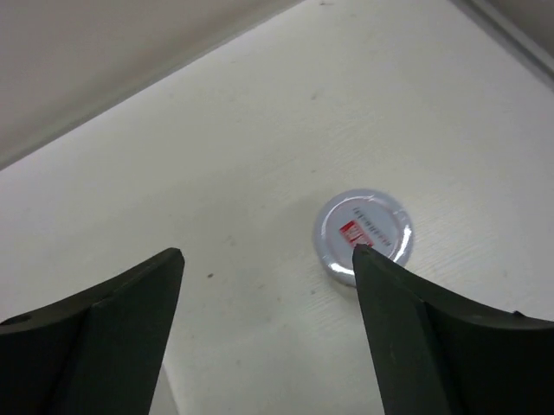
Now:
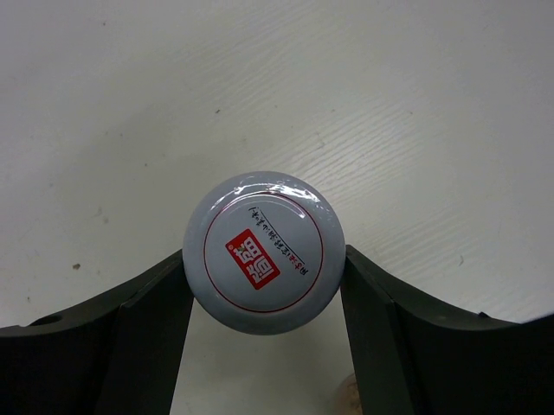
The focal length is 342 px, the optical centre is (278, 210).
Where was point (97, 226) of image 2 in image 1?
[231, 248]
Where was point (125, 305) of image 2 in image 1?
on the gripper
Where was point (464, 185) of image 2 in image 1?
[506, 218]
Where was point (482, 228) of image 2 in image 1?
[526, 250]
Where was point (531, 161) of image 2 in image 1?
out of view
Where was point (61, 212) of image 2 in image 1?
[207, 238]
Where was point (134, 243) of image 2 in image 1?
[256, 260]
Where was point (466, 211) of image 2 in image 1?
[510, 237]
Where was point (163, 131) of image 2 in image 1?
[279, 185]
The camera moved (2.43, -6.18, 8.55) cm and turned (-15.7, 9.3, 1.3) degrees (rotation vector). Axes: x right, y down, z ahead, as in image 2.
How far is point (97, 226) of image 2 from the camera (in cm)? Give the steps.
Same point in image 1: (231, 248)
Lens distortion: small
With the camera's turn undone = (231, 248) rotated by (15.7, -9.3, -1.3) degrees = (172, 155)
Shift in x = 172 - 97 = 75 px
Pixels from centre = 172 - 278 = -106 px
Depth = (focal length * move right - pixels from centre * move ahead) / shift = (342 * 2.43 - (-106) * 8.55) / 75 = (831.06 - (-906.3)) / 75 = 1737.36 / 75 = 23.2 cm
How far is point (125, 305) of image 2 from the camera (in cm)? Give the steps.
Same point in image 1: it moves with the camera, so can't triangulate
Depth ~ 8.3 cm
